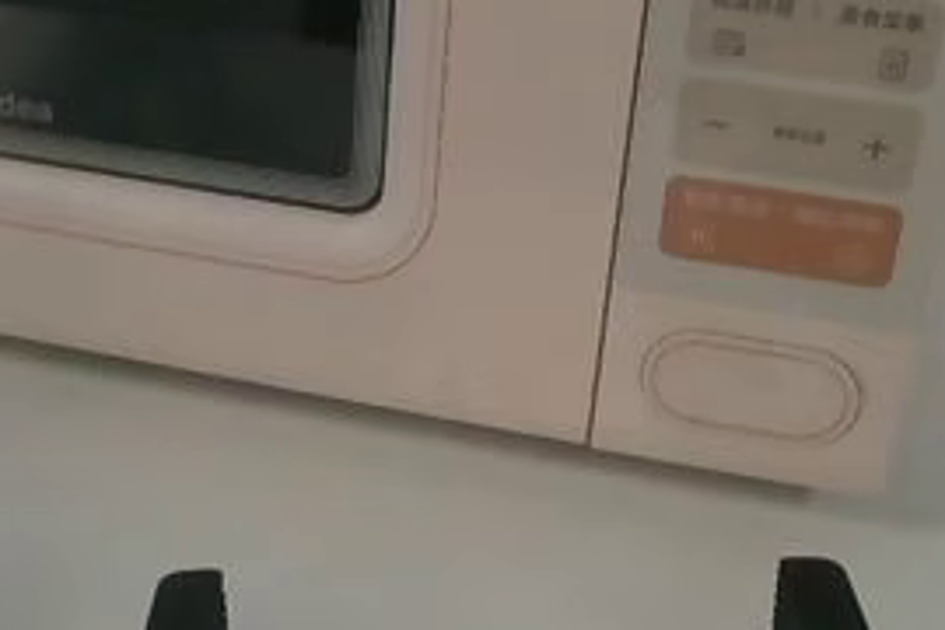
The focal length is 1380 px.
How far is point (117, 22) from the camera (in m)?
0.379
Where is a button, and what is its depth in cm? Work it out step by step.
Position in the image: (754, 386)
Opposite edges: (641, 371), (859, 404)
Span in pixels = √((859 - 641)² + (404 - 371)²) = 220 px
True span ≈ 5.8 cm
Distance = focal length · true span / span in pixels = 1380 · 5.8 / 220 = 36.4 cm
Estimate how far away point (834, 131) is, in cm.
33.9
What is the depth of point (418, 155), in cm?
36.8
